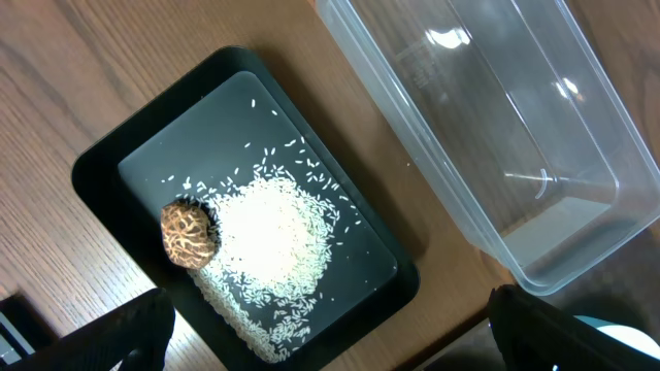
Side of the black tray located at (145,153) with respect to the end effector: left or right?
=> Left.
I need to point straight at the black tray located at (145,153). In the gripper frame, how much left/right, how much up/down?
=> Move 175 millimeters to the left and 37 millimeters down.
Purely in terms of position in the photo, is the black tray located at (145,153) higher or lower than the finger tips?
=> The black tray located at (145,153) is higher in the photo.
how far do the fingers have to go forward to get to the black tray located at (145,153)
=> 223 millimeters along the approach axis.
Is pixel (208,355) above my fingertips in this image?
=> No.
